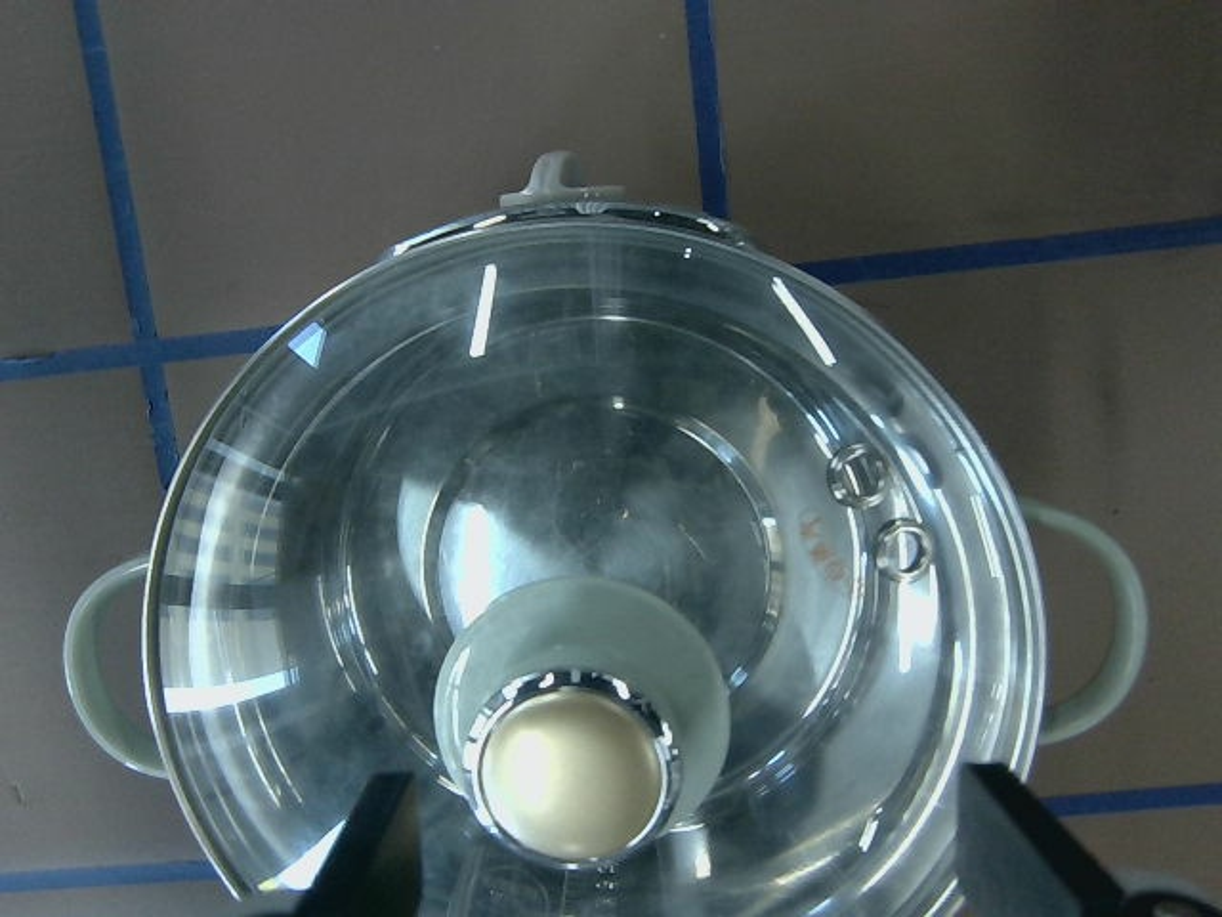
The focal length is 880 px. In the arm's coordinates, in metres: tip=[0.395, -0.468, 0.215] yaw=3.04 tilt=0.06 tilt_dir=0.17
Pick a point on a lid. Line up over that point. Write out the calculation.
Lid: pixel (562, 390)
Going straight down, the gripper lands at: (680, 717)
Error right in the image ≈ -0.037 m
Error up in the image ≈ 0.067 m
Image right, in the arm's axes = (cos(yaw), sin(yaw)) = (cos(3.04), sin(3.04)) = (-0.995, 0.101)
Image up, in the arm's axes = (-sin(yaw), cos(yaw)) = (-0.101, -0.995)
Move = error right · image right + error up · image up = -0.037 · (-0.995, 0.101) + 0.067 · (-0.101, -0.995) = (0.030, -0.070) m
Goal = tip + move = (0.395, -0.468) + (0.030, -0.070) = (0.425, -0.538) m
Distance to move = √(0.030² + (-0.070)²) = 0.076 m
Lined up before moving (within 0.02 m)? 0.076 ≥ 0.02, so no
